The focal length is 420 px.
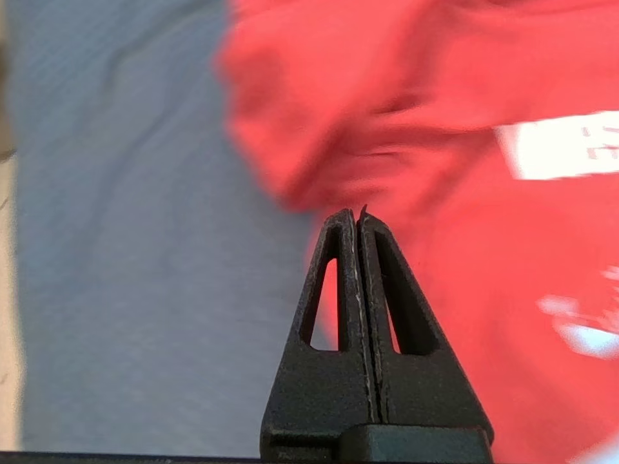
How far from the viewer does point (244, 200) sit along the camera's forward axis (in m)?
0.193

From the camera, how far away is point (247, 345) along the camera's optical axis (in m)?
0.181

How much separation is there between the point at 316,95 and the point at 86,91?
0.123 m

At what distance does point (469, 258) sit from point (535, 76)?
8.3cm

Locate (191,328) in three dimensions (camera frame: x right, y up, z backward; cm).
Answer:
(-5.2, -4.3, -18.6)

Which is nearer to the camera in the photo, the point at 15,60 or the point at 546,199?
the point at 546,199

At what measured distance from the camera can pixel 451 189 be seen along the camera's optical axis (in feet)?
0.579

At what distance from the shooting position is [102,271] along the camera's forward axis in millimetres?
201

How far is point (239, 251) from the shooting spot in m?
0.189

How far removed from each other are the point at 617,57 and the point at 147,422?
9.84 inches

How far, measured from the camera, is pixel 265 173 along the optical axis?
18.4 cm

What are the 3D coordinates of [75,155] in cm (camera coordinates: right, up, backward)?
(-11.6, 3.8, -21.3)

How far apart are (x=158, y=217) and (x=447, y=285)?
0.133 meters

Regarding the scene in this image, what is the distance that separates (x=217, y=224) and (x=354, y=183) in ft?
0.213

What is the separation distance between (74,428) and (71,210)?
102 millimetres

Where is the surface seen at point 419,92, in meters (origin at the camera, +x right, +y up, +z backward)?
(0.047, 0.059, -0.180)

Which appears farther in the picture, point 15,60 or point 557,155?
point 15,60

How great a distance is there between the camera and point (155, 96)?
208 mm

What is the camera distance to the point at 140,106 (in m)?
0.209

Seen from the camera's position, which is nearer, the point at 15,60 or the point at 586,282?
the point at 586,282

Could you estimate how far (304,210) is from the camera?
0.187 meters
